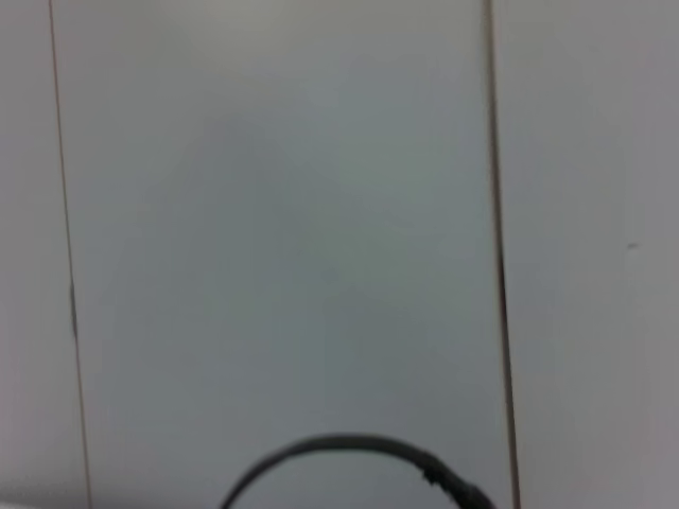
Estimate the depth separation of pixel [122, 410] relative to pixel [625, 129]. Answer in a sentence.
The camera's distance to pixel [122, 410] is greater than its distance to pixel [625, 129] by 7.8 inches.

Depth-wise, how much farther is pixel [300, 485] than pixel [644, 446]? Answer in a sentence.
The depth offset of pixel [300, 485] relative to pixel [644, 446] is 4.4 inches.

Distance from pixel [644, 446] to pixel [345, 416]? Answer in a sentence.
The segment joining pixel [345, 416] and pixel [644, 446] has a length of 7.9 inches.

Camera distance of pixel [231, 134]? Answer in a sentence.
The camera is separated from pixel [231, 134] by 20.0 inches.

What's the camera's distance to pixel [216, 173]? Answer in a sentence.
From the look of it, pixel [216, 173] is 20.3 inches from the camera.

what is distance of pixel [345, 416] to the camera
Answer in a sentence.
From the viewpoint of this photo, pixel [345, 416] is 18.8 inches away.

